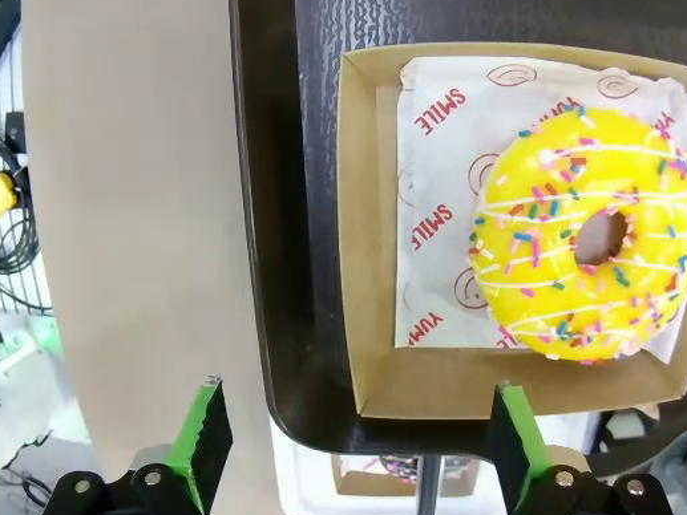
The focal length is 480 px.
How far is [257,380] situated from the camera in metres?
0.468

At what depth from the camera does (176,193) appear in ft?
1.386

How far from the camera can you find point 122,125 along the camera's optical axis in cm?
41.0

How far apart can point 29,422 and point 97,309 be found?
304 mm

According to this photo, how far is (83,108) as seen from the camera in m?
0.408

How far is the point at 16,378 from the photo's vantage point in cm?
59.0

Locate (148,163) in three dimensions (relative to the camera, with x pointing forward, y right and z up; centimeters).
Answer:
(41.8, -18.1, 8.8)

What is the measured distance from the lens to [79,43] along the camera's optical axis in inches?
15.35

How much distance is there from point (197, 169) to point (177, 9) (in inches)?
5.86

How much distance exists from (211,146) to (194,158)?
0.020m

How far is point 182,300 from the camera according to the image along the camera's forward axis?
0.452 m

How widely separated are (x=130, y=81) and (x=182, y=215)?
0.450 feet

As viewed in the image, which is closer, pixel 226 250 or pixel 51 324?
pixel 226 250

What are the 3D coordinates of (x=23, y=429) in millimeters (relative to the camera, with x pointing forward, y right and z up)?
(569, -472, -249)

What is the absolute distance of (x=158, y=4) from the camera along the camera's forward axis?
37.5cm

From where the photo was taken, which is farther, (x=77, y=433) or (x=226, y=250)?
(x=77, y=433)

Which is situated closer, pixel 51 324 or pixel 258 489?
pixel 258 489

